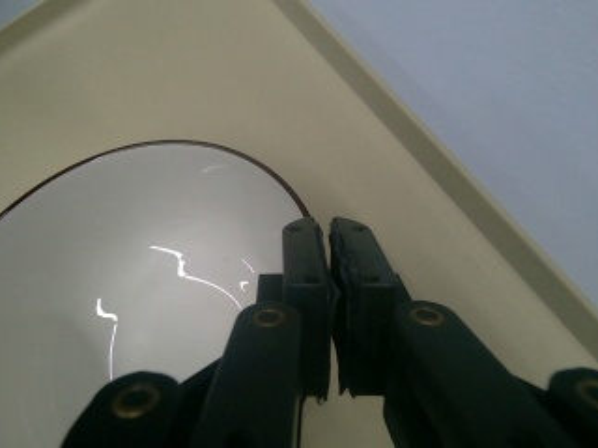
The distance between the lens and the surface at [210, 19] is 8 inches.
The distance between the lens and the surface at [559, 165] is 7 inches.
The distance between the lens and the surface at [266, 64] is 8 inches.
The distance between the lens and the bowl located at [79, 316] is 6 inches.
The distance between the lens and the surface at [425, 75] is 7 inches.
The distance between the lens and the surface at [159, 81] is 8 inches.
